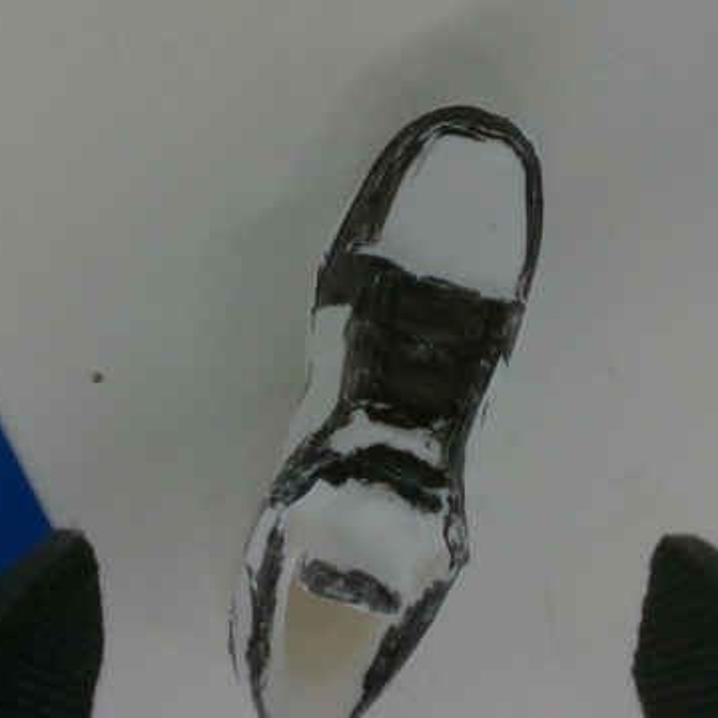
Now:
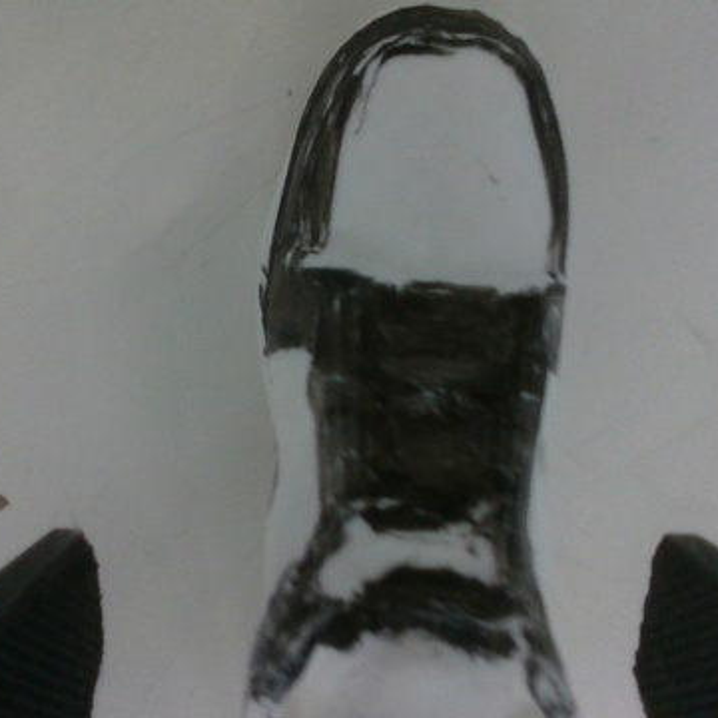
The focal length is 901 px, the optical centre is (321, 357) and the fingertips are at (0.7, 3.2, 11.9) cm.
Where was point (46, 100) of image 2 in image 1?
[202, 109]
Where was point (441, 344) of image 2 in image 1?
[437, 319]
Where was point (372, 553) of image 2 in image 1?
[366, 432]
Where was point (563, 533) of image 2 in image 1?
[487, 491]
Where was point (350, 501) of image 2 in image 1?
[358, 399]
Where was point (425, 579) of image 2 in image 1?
[395, 456]
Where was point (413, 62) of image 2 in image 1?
[458, 141]
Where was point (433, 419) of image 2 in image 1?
[421, 364]
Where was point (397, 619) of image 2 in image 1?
[373, 474]
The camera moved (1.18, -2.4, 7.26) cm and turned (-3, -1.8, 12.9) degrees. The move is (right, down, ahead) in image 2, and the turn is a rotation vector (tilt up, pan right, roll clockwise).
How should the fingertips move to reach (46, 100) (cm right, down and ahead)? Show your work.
Match in image 1: (202, 109)
Lens distortion: small
With the camera's turn undone = (202, 109) rotated by (3, 1.8, -12.9) degrees = (171, 89)
Shift in x = 171 − 46 = 125 px
Pixels from centre = 171 − 321 = -150 px
Depth = (focal length × move right − pixels from centre × move ahead) ÷ shift = (901 × 1.18 − (-150) × 7.26) ÷ 125 = (1063.18 − (-1089)) ÷ 125 = 2152.18 ÷ 125 = 17.2 cm
Right of the camera = (x − centre x) × depth ÷ focal length = (46 − 321) × 17.2 ÷ 901 = -5.2 cm
Down from the camera = (y − centre y) × depth ÷ focal length = (100 − 357) × 17.2 ÷ 901 = -4.9 cm
Offset = (right, down, depth) − fingertips = (-5.2, -4.9, 17.2) − (0.7, 3.2, 11.9) = (-5.9, -8.1, 5.3) cm
Would the fingertips close on that exact spot? no
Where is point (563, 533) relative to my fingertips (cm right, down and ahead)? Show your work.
Match in image 1: (487, 491)
Lens distortion: small
With the camera's turn undone = (487, 491) rotated by (3, 1.8, -12.9) degrees = (536, 401)
Shift in y = 401 − 533 = -132 px
Pixels from centre = 401 − 357 = 44 px
Depth = (focal length × move down − pixels from centre × move ahead) ÷ shift = (901 × (-2.4) − 44 × 7.26) ÷ (-132) = (-2162.4 − 319.44) ÷ (-132) = -2481.84 ÷ (-132) = 18.8 cm
Right of the camera = (x − centre x) × depth ÷ focal length = (563 − 321) × 18.8 ÷ 901 = 5.0 cm
Down from the camera = (y − centre y) × depth ÷ focal length = (533 − 357) × 18.8 ÷ 901 = 3.7 cm
Offset = (right, down, depth) − fingertips = (5.0, 3.7, 18.8) − (0.7, 3.2, 11.9) = (4.3, 0.5, 6.9) cm
Would the fingertips close on that exact spot? no
